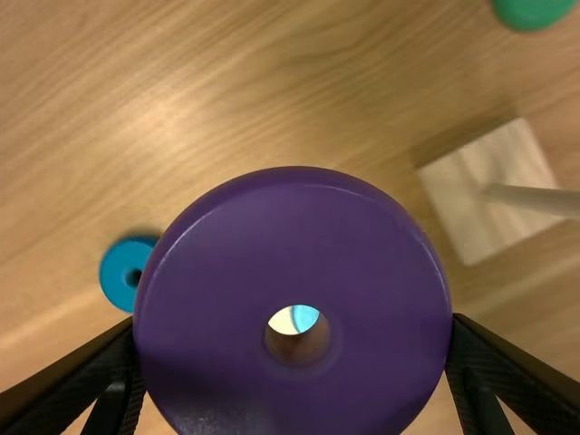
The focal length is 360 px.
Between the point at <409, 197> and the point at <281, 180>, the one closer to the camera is the point at <281, 180>.
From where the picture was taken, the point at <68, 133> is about 28.9 cm away.
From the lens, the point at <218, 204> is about 7.4 cm away.
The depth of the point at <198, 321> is 7.7 cm.
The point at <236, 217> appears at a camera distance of 7.4 cm.
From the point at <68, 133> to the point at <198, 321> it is 28.3 cm.
